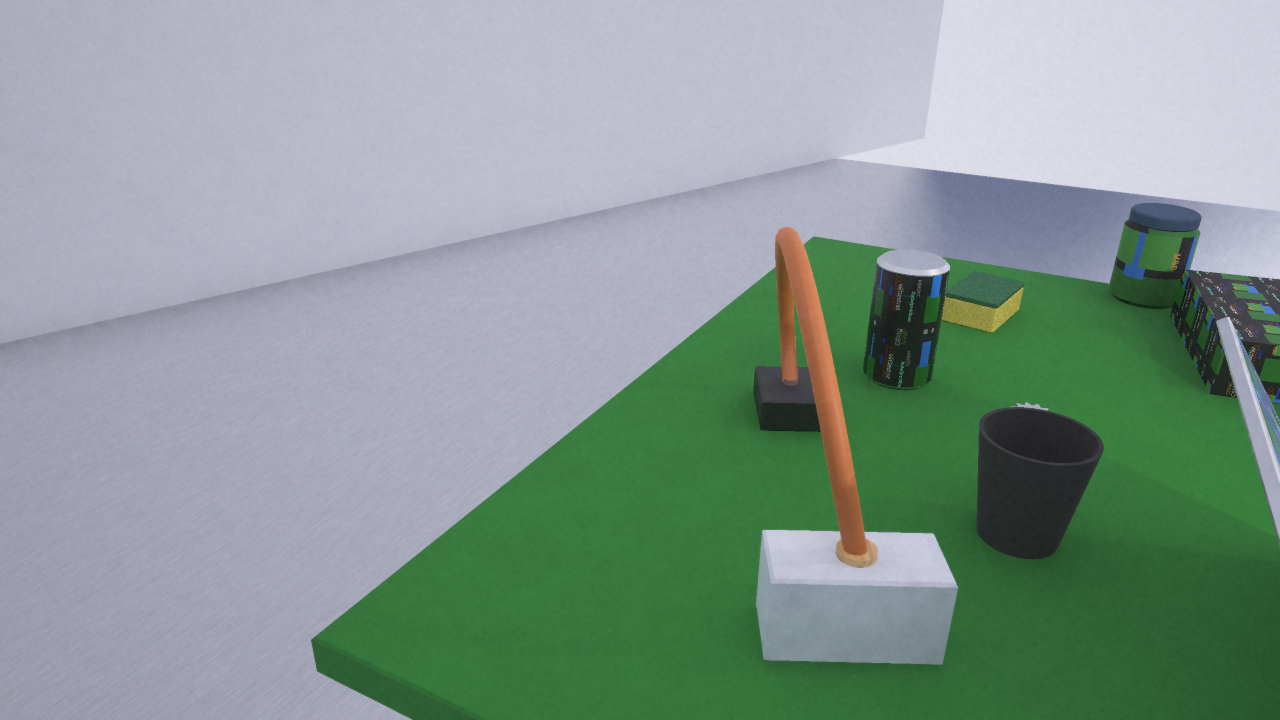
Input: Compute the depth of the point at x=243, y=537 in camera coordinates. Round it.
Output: 77 in
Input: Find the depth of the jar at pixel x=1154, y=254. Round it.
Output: 40 in
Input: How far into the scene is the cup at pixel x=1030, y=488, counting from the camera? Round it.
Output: 23 in
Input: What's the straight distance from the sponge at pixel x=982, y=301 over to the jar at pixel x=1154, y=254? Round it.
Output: 9 in
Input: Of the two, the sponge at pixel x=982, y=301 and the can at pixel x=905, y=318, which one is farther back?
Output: the sponge
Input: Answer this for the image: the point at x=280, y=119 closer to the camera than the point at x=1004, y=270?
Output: nope
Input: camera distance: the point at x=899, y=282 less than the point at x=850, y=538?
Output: nope
